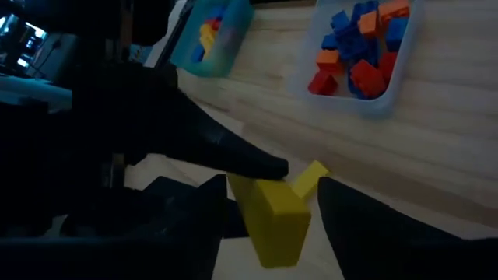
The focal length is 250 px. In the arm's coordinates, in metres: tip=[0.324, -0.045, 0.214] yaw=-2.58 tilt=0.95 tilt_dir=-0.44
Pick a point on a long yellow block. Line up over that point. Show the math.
Long yellow block: pixel (271, 216)
Spot straight below the gripper: (276, 184)
Error right in the image ≈ 0.005 m
Error up in the image ≈ -0.013 m
Image right, in the arm's axes = (cos(yaw), sin(yaw)) = (cos(-2.58), sin(-2.58)) = (-0.846, -0.533)
Image up, in the arm's axes = (-sin(yaw), cos(yaw)) = (0.533, -0.846)
Move = error right × image right + error up × image up = 0.005 × (-0.846, -0.533) + (-0.013) × (0.533, -0.846) = (-0.011, 0.008) m
New position = tip + move = (0.324, -0.045) + (-0.011, 0.008) = (0.313, -0.037) m
Distance to move = √((-0.011)² + 0.008²) = 0.014 m
Already lined up (within 0.02 m)? 0.014 < 0.02, so yes
